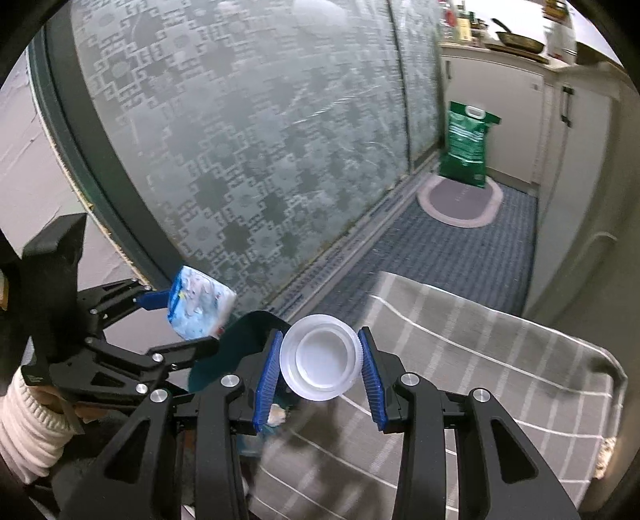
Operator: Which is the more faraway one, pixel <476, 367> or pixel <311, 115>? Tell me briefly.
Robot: Of the two, pixel <476, 367> and pixel <311, 115>, the farther is pixel <311, 115>.
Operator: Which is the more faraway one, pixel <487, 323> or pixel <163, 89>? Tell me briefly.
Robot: Of the two, pixel <487, 323> and pixel <163, 89>, the farther is pixel <163, 89>.
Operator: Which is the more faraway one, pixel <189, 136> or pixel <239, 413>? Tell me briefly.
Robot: Of the two, pixel <189, 136> and pixel <239, 413>, the farther is pixel <189, 136>.
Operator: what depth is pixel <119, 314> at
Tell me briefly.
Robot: The distance between the lens and pixel <119, 314> is 6.2 inches.
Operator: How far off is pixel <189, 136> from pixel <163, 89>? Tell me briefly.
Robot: As the crow flies, pixel <163, 89> to pixel <189, 136> is 4.1 inches.
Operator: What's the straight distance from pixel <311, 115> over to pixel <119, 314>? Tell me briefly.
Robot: The estimated distance from pixel <119, 314> to pixel <311, 115> is 20.9 inches.
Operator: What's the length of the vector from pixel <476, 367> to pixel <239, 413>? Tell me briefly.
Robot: Pixel <476, 367> and pixel <239, 413> are 7.0 inches apart.
